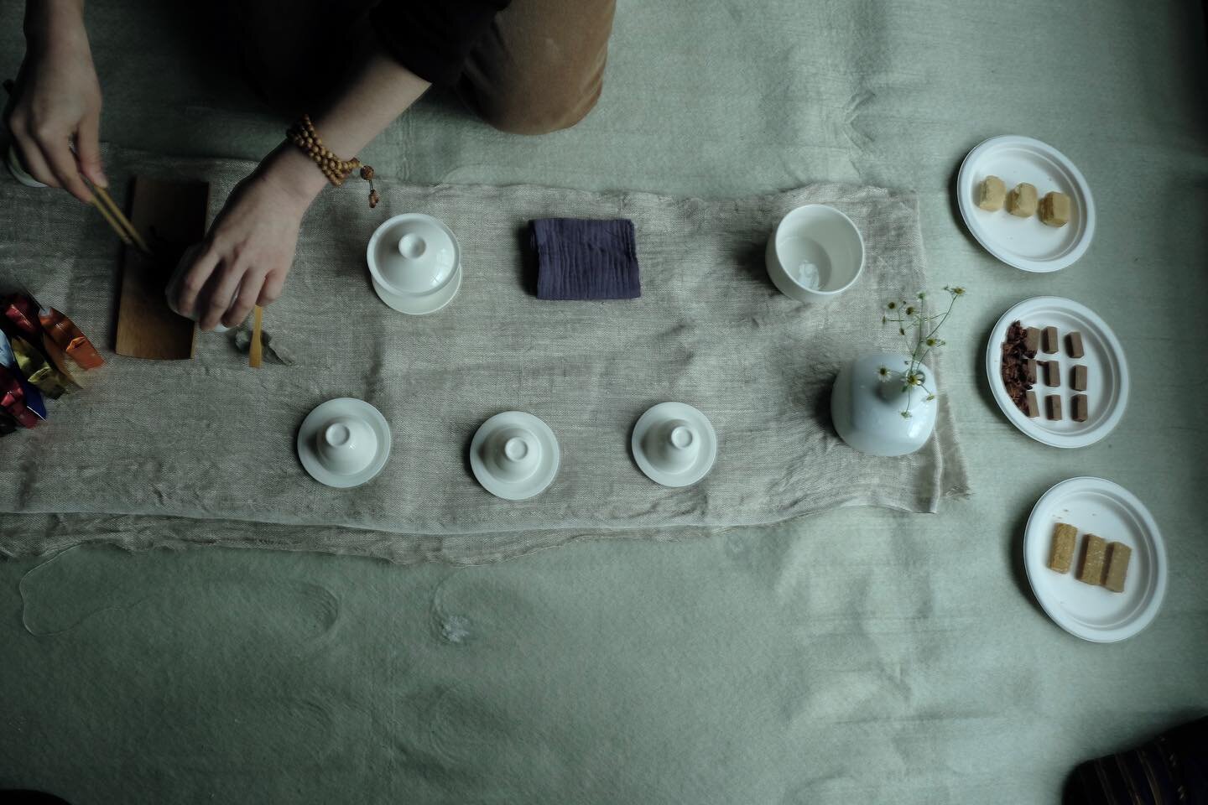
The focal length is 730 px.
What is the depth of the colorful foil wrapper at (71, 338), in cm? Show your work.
Edge pixels: (40, 307), (96, 368)
Actual size: about 9.2 cm
Apparent size = sqrt((96 - 40)^2 + (368 - 307)^2) = 83 px
Depth = focal length * actual size / apparent size = 730 * 9.2 / 83 = 80.9 cm
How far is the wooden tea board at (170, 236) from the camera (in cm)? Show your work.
Edge pixels: (171, 178), (151, 360)
Actual size: about 21.7 cm
Apparent size = sqrt((171 - 151)^2 + (360 - 178)^2) = 183 px
Depth = focal length * actual size / apparent size = 730 * 21.7 / 183 = 86.6 cm
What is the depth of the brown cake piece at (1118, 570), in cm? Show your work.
Edge pixels: (1121, 542), (1113, 592)
Actual size: about 6.7 cm
Apparent size = sqrt((1121 - 1113)^2 + (592 - 542)^2) = 51 px
Depth = focal length * actual size / apparent size = 730 * 6.7 / 51 = 95.9 cm
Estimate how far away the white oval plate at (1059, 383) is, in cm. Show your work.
Edge pixels: (1056, 296), (1056, 447)
Actual size: about 21.6 cm
Apparent size = 447 - 296 = 151 px
Depth = focal length * actual size / apparent size = 730 * 21.6 / 151 = 104.4 cm
